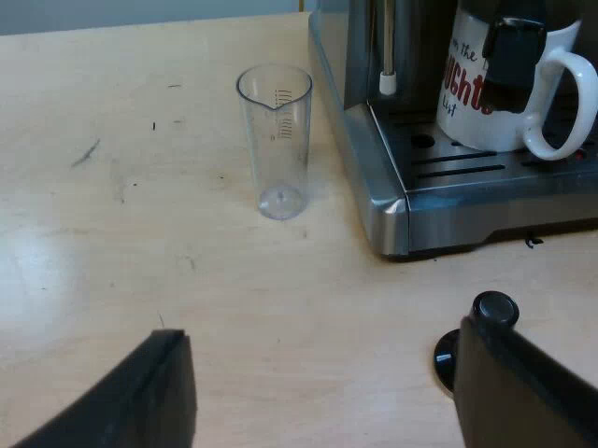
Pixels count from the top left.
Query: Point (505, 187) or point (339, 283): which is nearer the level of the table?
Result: point (339, 283)
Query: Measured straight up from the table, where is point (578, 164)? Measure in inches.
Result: 2.2
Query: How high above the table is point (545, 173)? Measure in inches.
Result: 2.2
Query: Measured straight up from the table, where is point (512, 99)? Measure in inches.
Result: 7.3
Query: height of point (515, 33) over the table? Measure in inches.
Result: 7.6
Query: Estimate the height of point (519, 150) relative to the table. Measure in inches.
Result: 2.2
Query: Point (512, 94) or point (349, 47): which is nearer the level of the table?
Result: point (349, 47)
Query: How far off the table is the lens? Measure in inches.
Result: 12.7
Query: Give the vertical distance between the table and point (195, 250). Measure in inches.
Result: 0.0
